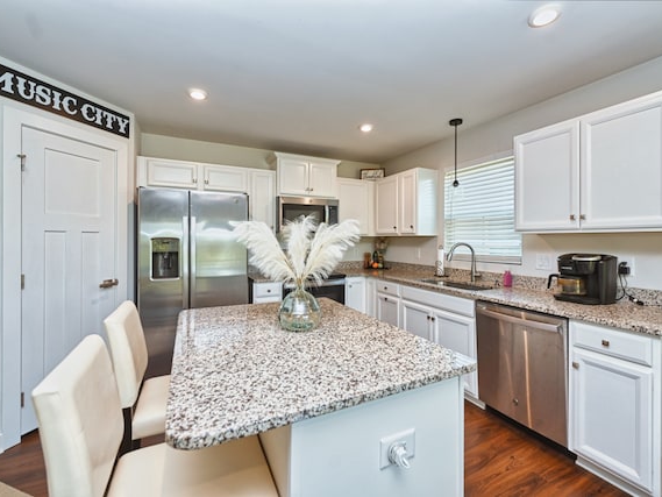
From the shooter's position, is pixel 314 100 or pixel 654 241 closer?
pixel 654 241

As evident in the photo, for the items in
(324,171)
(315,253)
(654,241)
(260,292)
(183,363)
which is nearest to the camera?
(183,363)

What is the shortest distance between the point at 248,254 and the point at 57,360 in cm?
167

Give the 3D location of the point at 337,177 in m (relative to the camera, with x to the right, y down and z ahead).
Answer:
(0.10, -0.97, 4.26)

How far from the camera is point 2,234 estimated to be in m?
2.06

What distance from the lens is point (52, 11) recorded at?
1.62m

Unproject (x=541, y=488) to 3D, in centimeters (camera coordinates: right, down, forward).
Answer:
(113, 128, 162)

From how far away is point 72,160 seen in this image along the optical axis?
244 centimetres

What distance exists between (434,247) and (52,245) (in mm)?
3512

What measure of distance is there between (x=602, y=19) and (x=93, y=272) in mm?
3722

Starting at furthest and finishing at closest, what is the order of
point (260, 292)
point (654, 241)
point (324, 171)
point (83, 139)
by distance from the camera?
point (324, 171), point (260, 292), point (83, 139), point (654, 241)

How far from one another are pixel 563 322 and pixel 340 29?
2.08 meters

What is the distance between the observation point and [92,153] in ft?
8.44

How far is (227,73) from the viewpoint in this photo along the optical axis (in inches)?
85.2

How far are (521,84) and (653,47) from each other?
0.68 metres

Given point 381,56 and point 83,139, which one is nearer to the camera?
point 381,56

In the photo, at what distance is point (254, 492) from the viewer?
2.88 feet

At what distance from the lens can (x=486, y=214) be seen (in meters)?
3.02

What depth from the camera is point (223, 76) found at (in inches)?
86.4

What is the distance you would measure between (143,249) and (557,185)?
327 centimetres

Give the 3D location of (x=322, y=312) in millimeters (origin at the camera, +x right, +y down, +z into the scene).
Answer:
(-46, 383, 1854)

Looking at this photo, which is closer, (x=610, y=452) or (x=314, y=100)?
(x=610, y=452)

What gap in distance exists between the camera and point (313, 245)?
1410 millimetres
